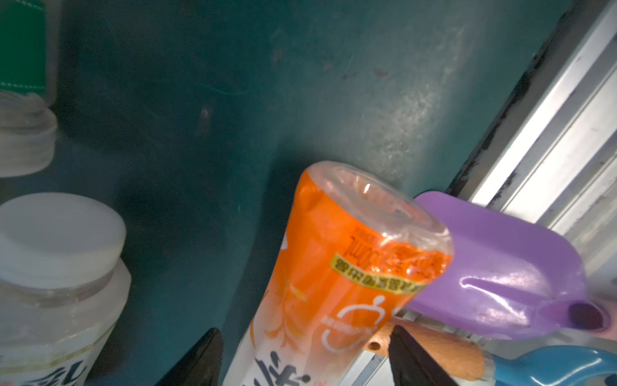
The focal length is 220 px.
Please tell me how far I should go up or down in the gripper frame to center on the wooden handle at pixel 449,353. Reply in plain English.
Answer: That's 3.9 centimeters down, gripper frame.
Which is in closer range of the fingertips, the purple scoop at pixel 500,267 or the orange-label bottle at pixel 350,267? Reply in plain English.
Answer: The orange-label bottle is the nearer one.
After a 3 centimeters push forward along its pointing axis, is the end effector still shy of the wooden handle at pixel 449,353?
Answer: no
Work out how far left or right the wooden handle at pixel 449,353 is from the claw. Reply in plain English.
Answer: That's 8.6 centimeters to the right.
